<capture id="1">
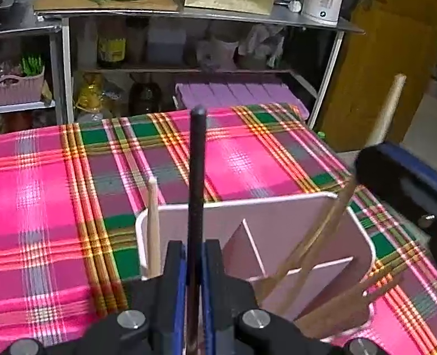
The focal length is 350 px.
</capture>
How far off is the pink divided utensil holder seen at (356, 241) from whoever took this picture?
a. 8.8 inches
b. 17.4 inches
a
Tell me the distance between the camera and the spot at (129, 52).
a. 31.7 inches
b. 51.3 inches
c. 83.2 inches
b
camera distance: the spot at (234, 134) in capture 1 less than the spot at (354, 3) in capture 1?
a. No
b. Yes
b
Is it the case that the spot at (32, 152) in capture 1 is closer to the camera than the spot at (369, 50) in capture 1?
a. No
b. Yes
b
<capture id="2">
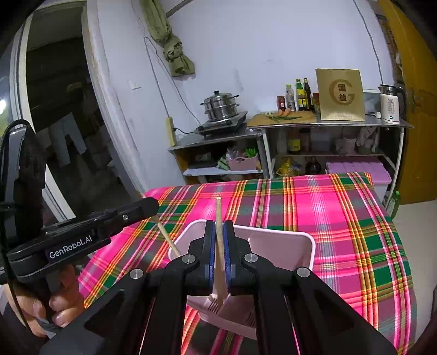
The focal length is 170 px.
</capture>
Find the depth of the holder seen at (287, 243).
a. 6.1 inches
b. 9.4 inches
a
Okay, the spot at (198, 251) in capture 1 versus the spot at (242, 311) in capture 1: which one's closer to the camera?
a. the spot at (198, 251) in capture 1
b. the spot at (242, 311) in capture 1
b
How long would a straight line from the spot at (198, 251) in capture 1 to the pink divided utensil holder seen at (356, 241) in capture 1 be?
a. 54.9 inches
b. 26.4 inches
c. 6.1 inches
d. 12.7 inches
c
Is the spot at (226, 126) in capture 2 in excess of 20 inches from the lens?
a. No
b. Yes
b
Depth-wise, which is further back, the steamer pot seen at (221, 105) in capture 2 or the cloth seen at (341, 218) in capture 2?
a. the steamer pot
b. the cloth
a
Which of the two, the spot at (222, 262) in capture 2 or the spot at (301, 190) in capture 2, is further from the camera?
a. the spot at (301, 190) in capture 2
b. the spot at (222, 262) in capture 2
a
